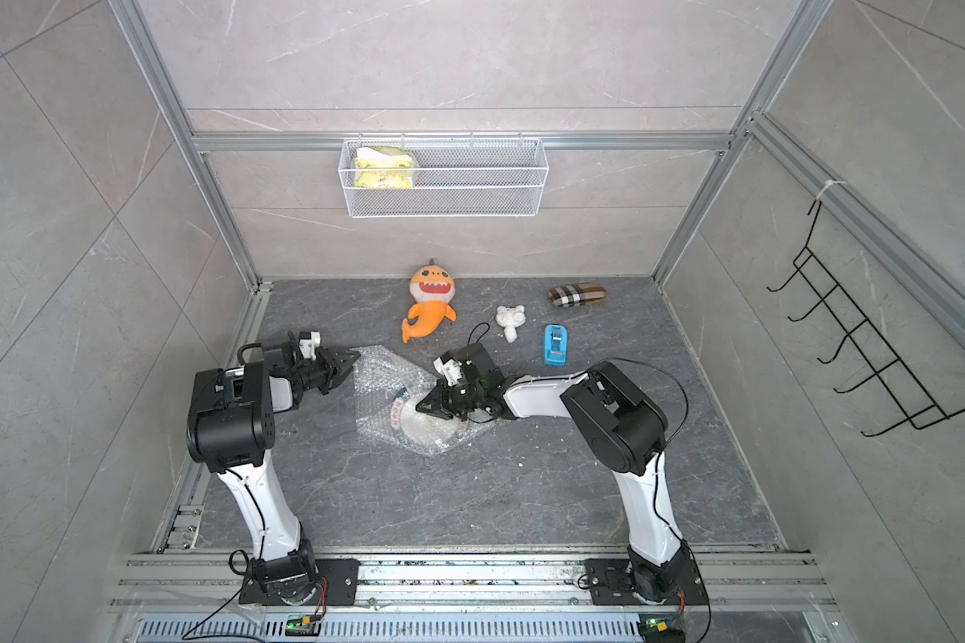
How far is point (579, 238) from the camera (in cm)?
115.6
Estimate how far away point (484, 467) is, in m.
0.883
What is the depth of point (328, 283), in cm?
122.8
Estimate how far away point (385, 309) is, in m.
1.162
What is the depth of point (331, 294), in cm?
119.9
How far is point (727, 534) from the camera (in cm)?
80.4
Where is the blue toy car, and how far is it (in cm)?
(557, 342), 103.4 cm
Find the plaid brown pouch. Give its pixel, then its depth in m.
(576, 294), 1.143 m
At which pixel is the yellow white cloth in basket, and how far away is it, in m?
(378, 167), 0.888 m
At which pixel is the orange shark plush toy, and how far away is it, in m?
(432, 285), 1.101 m
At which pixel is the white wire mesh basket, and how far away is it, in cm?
(380, 179), 88.2 cm
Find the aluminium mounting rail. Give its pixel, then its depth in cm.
(142, 581), 76.6 cm
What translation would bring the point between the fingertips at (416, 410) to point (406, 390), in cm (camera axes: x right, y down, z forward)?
-2.3, -4.3, 0.8
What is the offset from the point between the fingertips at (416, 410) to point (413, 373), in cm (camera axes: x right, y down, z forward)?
-0.9, -8.0, 1.7
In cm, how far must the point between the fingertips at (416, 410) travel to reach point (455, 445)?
11.7
